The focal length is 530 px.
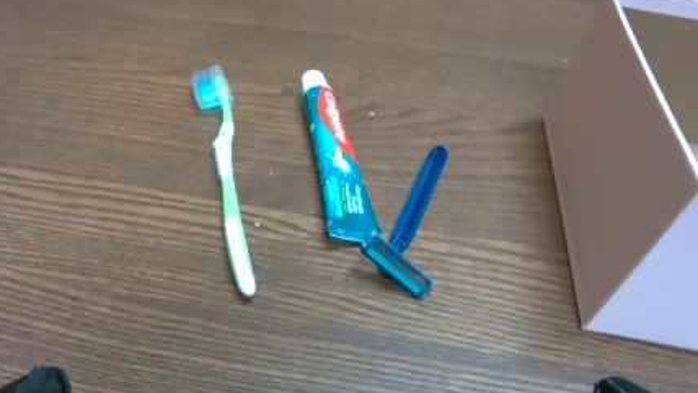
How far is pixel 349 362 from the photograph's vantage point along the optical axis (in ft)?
0.787

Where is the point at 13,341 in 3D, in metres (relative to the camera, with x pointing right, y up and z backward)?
(-0.148, -0.064, -0.227)

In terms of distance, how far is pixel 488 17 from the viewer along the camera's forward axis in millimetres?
505

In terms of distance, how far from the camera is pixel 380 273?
0.278m

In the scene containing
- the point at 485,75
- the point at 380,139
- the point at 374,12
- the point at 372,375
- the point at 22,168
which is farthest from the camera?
the point at 374,12

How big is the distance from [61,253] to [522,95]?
33.8cm

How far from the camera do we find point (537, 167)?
356 millimetres

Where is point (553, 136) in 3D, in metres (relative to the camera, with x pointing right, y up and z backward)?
(0.141, 0.041, -0.369)

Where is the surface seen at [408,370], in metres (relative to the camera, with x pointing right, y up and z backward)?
(0.027, -0.080, -0.241)

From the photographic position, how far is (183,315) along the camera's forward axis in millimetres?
246

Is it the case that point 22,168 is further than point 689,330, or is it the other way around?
point 22,168

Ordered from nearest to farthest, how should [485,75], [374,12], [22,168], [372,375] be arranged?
1. [372,375]
2. [22,168]
3. [485,75]
4. [374,12]

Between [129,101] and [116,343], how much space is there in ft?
0.600

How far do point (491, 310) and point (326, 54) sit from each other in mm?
248

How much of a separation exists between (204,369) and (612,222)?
20.3 cm

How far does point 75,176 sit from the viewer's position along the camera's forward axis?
0.301 m

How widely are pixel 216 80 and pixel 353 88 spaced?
9.9 centimetres

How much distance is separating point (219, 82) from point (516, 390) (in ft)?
0.889

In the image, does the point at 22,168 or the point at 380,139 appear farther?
the point at 380,139

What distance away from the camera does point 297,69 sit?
40.5cm

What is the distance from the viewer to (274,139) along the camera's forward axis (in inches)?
13.55

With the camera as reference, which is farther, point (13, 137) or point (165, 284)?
point (13, 137)

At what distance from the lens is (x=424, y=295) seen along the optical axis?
0.890ft
